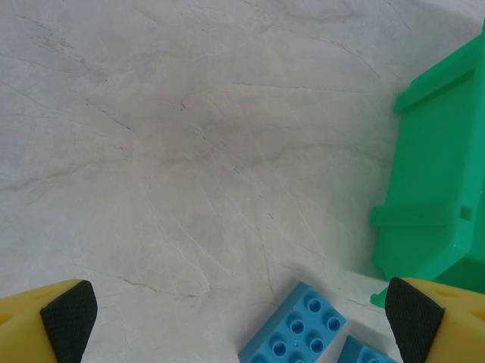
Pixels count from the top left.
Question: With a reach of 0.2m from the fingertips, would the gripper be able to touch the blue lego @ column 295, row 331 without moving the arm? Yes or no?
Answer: Yes

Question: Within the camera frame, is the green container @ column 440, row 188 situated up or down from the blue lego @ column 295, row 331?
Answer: Up

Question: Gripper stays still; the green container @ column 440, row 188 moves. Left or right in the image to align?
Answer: Left

